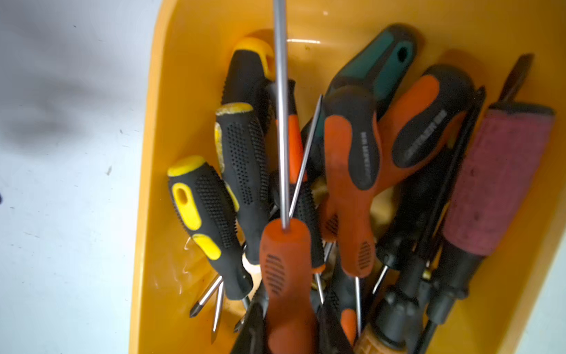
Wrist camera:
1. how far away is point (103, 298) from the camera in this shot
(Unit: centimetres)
20.2 centimetres.
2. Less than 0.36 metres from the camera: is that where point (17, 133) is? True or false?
True.
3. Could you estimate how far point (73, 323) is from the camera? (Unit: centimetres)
21.3 centimetres.
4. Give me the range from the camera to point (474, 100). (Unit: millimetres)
105 millimetres.
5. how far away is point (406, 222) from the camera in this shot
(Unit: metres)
0.130 metres.
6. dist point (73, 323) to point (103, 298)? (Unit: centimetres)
4.6 centimetres.
